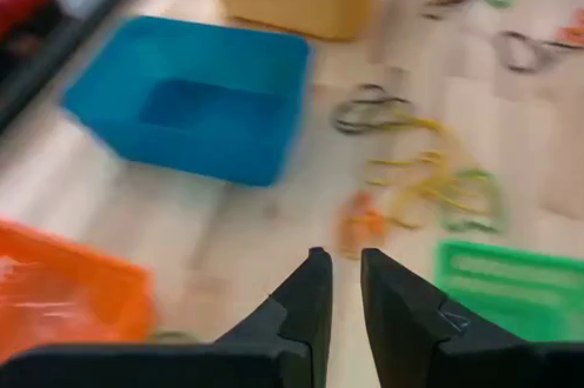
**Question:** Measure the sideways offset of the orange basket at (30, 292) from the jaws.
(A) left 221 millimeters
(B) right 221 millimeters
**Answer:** (A)

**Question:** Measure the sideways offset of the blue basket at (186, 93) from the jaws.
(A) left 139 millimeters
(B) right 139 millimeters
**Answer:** (A)

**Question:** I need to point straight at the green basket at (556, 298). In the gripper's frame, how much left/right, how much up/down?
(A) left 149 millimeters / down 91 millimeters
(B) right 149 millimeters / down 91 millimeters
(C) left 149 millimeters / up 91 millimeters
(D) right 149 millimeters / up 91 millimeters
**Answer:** (B)

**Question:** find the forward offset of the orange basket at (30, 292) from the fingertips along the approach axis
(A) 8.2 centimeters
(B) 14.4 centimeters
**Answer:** (B)

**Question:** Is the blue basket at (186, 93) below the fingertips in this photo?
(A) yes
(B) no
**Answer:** (B)

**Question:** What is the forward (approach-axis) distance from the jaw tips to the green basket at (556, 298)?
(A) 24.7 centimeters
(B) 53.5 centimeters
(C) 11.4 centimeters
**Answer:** (C)

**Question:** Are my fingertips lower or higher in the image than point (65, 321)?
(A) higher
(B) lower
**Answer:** (A)

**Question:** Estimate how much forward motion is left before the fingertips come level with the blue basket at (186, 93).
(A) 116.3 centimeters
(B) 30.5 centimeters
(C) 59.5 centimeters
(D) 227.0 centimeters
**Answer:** (B)

